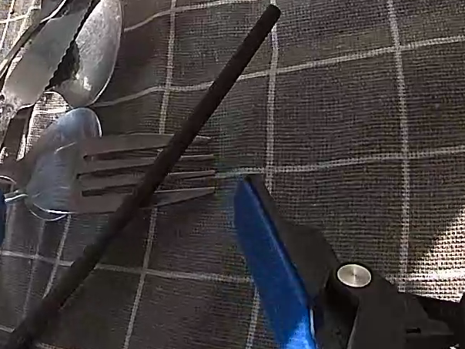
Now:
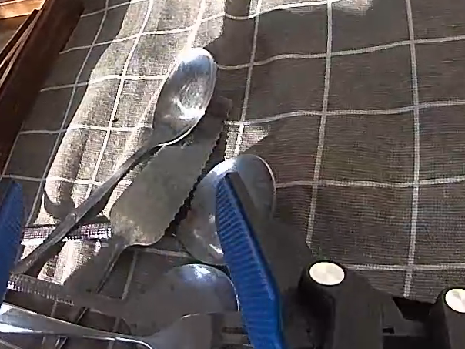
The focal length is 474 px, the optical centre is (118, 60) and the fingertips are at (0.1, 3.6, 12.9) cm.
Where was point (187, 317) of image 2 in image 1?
[54, 153]
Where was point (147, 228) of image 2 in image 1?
[34, 91]
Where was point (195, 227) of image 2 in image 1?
[72, 80]
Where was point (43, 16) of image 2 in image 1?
out of view
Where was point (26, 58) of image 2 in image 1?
out of view
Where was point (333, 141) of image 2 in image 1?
out of view
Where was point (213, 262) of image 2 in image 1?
[82, 102]
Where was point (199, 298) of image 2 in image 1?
[68, 136]
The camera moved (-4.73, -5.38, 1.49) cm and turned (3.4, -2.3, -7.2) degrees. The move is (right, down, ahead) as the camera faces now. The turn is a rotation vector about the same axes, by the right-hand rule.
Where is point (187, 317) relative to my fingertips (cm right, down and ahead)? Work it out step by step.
In image 1: (54, 153)
Lens distortion: too large to triangulate
Depth by eye: about 15.6 cm
Right of the camera: about 2.5 cm
Down from the camera: about 9.5 cm
From the fingertips = (right, down, depth) - fingertips = (2.5, 9.5, 15.6) - (0.1, 3.6, 12.9) = (2.4, 5.9, 2.7) cm
Between the fingers? no
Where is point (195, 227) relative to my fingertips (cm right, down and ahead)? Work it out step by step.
In image 1: (72, 80)
Lens distortion: too large to triangulate
Depth by eye: about 19.7 cm
Right of the camera: about 3.3 cm
Down from the camera: about 7.3 cm
From the fingertips = (right, down, depth) - fingertips = (3.3, 7.3, 19.7) - (0.1, 3.6, 12.9) = (3.2, 3.7, 6.8) cm
Between the fingers? no
